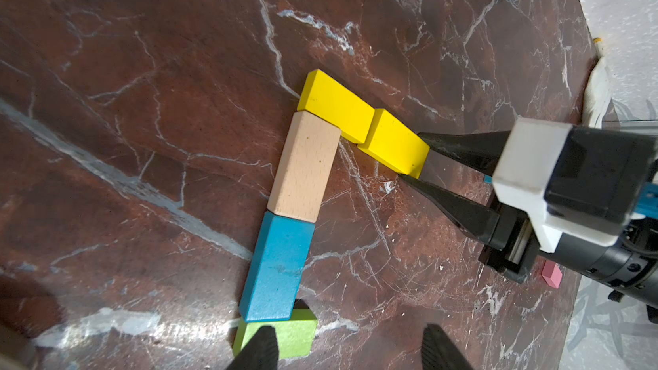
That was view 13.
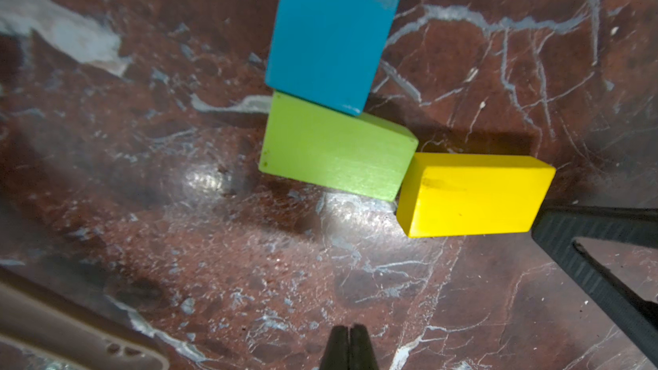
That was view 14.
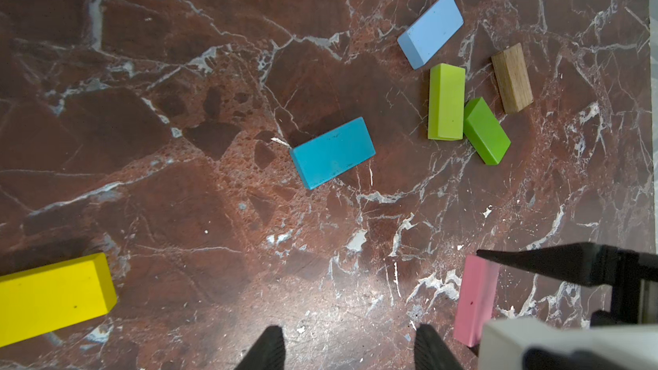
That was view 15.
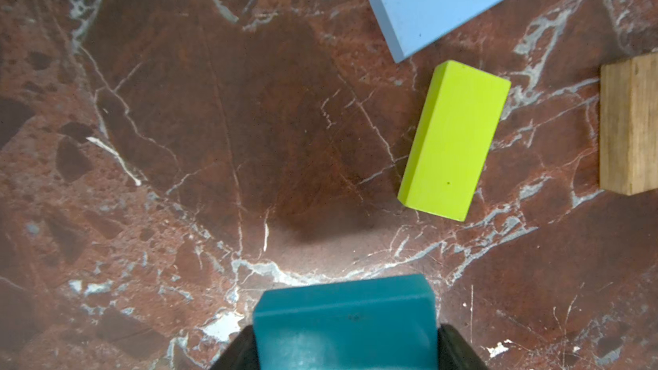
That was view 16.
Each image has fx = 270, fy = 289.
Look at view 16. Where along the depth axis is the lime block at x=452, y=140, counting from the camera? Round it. 0.12 meters
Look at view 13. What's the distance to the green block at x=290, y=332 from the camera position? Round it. 0.17 meters
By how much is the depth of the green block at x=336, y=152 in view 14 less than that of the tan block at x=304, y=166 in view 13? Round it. 0.07 meters
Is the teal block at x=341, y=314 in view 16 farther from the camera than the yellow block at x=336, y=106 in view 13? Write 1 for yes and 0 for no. 0
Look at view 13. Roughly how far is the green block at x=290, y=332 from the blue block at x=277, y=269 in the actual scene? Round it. 0.04 meters
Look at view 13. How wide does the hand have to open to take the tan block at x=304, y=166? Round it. 0.03 meters
